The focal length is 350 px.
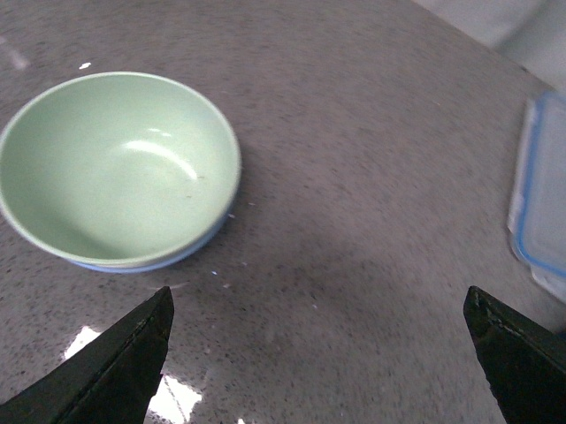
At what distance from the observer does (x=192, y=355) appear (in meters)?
0.246

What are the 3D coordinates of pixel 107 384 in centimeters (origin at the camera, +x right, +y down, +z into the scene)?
(-3.6, 3.5, 7.2)

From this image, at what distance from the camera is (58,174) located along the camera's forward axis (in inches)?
9.07

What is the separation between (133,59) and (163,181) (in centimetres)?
12.8

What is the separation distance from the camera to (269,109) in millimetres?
320

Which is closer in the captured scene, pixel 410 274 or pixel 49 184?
pixel 49 184

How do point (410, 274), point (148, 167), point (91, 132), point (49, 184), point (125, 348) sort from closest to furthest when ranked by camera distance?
point (125, 348) < point (49, 184) < point (91, 132) < point (148, 167) < point (410, 274)

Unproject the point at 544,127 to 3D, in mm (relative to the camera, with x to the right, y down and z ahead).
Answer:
(258, -88, 346)

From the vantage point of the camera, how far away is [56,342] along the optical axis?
234 mm

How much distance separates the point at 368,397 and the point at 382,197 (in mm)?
161

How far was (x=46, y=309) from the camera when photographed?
238 millimetres

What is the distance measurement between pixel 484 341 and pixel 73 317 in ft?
0.818

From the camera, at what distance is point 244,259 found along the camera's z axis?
0.272 metres

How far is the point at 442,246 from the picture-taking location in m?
0.305

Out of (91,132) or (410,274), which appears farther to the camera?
(410,274)

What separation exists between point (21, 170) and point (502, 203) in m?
0.382

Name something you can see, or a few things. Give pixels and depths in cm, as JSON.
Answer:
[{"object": "blue bowl", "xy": [172, 259], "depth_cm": 20.6}, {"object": "green bowl", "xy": [116, 168], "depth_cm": 26.3}]

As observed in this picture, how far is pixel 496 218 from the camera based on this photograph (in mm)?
324
